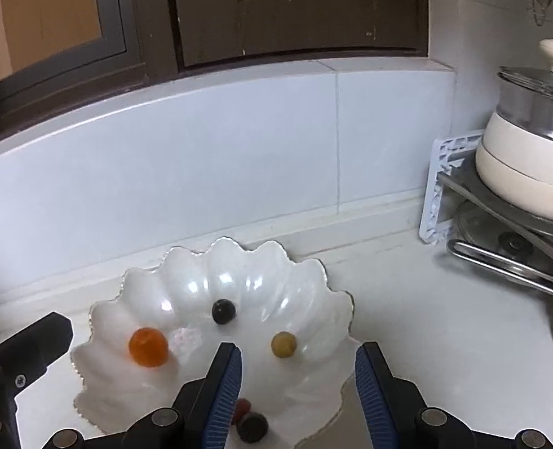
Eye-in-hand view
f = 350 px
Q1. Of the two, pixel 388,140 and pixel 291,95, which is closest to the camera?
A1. Pixel 291,95.

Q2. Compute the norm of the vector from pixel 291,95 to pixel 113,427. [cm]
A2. ~39.0 cm.

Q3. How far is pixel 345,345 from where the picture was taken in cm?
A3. ~29.4 cm.

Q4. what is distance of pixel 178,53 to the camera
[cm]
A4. ~38.5 cm.

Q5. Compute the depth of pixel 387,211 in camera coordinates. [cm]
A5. ~49.5 cm.

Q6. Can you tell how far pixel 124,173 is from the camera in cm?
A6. ~37.8 cm.

